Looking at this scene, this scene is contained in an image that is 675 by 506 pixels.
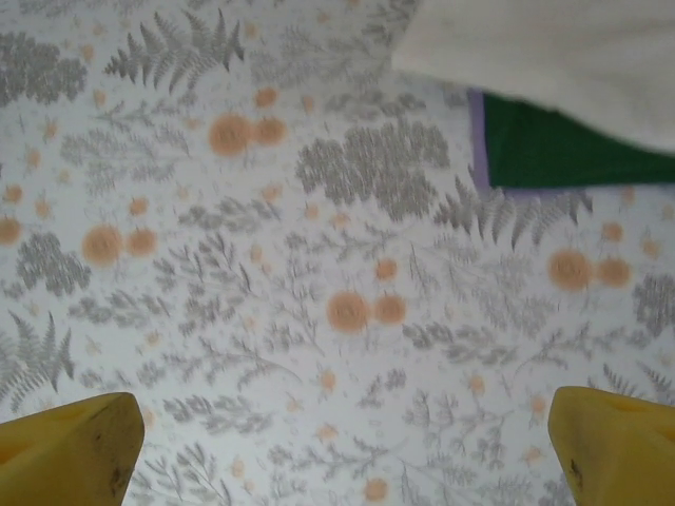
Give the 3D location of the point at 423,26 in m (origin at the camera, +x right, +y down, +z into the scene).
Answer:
(0.080, -0.219, 0.396)

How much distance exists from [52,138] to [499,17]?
0.468 m

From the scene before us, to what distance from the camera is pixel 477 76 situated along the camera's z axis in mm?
376

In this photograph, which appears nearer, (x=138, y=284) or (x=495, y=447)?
(x=495, y=447)

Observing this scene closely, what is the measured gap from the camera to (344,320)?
1.295 ft

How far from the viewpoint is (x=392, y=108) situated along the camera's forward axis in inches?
16.69

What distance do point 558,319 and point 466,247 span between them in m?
0.109

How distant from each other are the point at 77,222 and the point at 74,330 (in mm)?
110

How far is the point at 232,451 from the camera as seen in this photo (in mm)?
382

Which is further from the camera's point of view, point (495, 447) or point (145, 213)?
point (145, 213)

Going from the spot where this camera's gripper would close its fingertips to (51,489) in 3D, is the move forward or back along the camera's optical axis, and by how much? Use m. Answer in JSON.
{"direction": "back", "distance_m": 0.027}

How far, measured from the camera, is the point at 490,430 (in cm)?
37.4

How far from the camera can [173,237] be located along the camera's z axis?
0.415 meters

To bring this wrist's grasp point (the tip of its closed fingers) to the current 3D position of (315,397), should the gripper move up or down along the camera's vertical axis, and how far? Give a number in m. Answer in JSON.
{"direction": "down", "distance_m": 0.101}

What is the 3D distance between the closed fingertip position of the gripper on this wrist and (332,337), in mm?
303

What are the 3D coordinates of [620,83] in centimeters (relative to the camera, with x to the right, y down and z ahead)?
(24.3, -14.6, 35.2)

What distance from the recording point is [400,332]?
1.282ft

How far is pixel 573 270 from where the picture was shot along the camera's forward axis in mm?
391

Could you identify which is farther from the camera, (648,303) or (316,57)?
(316,57)

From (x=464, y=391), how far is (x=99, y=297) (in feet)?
1.205

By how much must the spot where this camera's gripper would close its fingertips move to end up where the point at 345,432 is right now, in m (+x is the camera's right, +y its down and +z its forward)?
(0.003, 0.131, 0.287)

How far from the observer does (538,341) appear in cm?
38.3

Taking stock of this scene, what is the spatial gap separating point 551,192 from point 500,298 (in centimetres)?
11.8

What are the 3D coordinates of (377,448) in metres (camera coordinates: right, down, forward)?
(0.033, 0.180, 0.376)

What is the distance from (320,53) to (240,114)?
10.7 centimetres
